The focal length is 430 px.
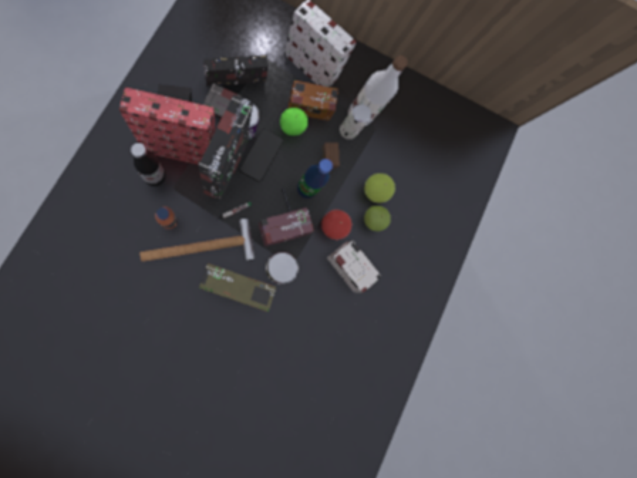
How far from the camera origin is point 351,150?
1.262 metres

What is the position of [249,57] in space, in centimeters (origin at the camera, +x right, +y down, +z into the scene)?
(-19.1, -50.3, 113.3)

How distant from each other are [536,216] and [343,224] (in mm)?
1413

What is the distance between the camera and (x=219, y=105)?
1.164 m

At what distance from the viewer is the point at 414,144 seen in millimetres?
1309

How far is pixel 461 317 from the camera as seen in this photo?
2.037 metres

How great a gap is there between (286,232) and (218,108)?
0.408 meters

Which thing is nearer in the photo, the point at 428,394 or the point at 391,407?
the point at 391,407

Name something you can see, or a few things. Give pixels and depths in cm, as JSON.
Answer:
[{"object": "box", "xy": [225, 147], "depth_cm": 89.7}, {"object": "bottle", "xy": [314, 179], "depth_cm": 105.7}]

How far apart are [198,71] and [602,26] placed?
0.988 m

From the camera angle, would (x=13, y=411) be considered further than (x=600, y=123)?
No

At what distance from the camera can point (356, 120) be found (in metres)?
1.135

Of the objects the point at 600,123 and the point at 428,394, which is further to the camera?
the point at 600,123

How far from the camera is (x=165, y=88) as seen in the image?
3.622 ft

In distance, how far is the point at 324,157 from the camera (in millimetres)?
1214

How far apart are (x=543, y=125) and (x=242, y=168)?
5.757 ft

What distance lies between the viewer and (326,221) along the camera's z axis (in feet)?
3.808

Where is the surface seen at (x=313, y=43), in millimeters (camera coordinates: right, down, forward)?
(-14, -524, 1112)
